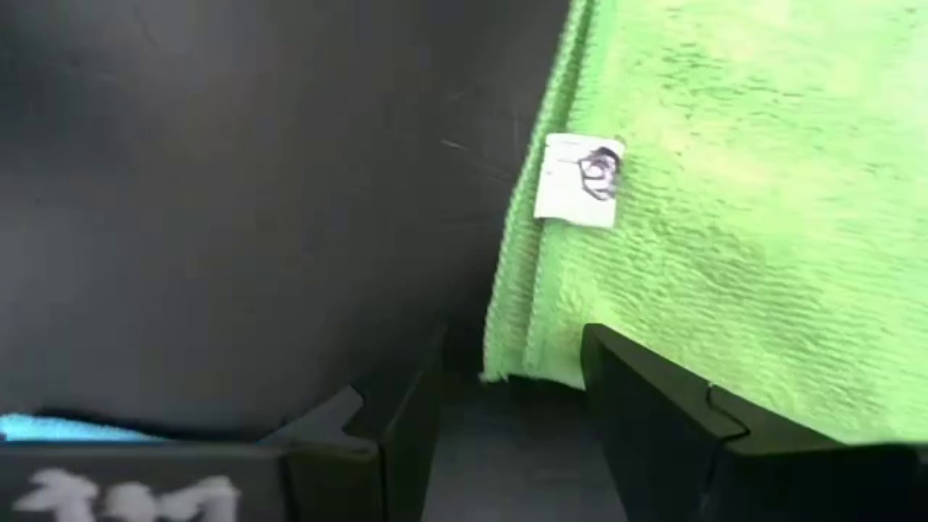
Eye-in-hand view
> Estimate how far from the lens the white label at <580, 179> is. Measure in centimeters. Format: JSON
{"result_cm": 12.1}
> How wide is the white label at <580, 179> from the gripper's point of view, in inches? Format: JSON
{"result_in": 0.8}
